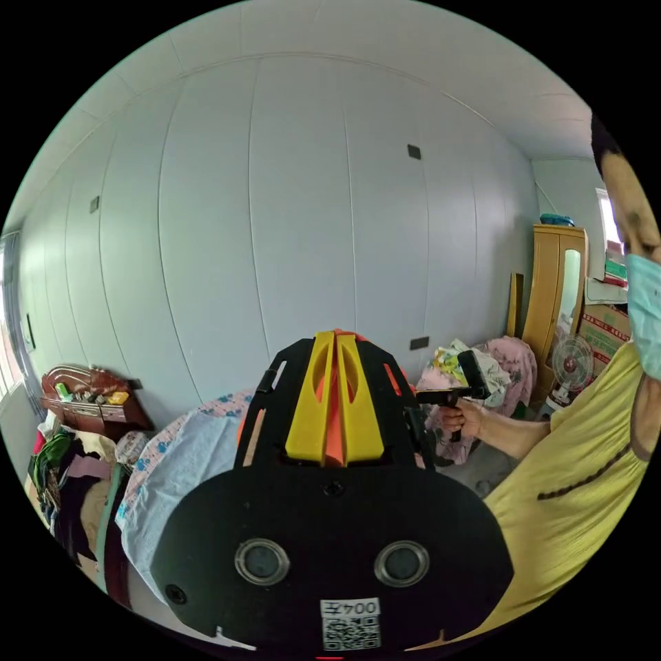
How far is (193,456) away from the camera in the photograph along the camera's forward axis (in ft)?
2.662

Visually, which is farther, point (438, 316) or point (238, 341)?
point (438, 316)

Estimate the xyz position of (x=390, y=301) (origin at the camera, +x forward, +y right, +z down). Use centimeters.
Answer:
(151.3, 45.6, -28.6)

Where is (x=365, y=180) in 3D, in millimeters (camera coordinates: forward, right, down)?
(1145, 239, -1147)

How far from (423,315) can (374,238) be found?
31.49 inches

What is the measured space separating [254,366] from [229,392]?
330 millimetres

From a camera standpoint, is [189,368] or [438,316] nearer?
[189,368]

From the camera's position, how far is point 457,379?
54.64 inches

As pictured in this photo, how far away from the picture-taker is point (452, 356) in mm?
1407

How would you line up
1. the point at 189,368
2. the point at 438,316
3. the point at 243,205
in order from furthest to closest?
the point at 438,316, the point at 189,368, the point at 243,205

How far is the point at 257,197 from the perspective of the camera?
1.027 meters

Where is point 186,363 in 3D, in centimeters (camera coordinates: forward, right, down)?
(127.0, -115.3, 21.3)

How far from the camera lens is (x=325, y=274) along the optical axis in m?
1.320

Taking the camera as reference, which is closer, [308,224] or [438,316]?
[308,224]

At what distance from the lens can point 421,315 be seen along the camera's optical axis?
163.5 cm

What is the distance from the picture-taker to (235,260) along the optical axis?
1.138 m

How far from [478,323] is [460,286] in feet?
1.933

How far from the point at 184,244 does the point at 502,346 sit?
293.3cm

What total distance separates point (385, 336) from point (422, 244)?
0.844 m

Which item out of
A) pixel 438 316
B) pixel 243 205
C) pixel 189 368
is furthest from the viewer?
pixel 438 316

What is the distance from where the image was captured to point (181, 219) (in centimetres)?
93.1

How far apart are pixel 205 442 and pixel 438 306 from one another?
211.9 cm

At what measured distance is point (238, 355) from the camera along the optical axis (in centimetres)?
136.0
